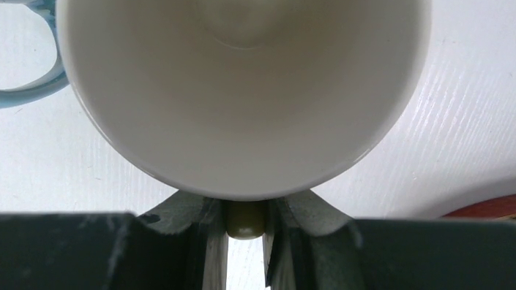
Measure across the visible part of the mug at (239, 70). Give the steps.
True size ≈ 8.1 cm
Opposite edges: (66, 70), (421, 70)
Size in pixels = 421 - 66 = 355 px
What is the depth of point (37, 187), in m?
0.24
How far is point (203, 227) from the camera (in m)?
0.06
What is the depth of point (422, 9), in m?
0.07
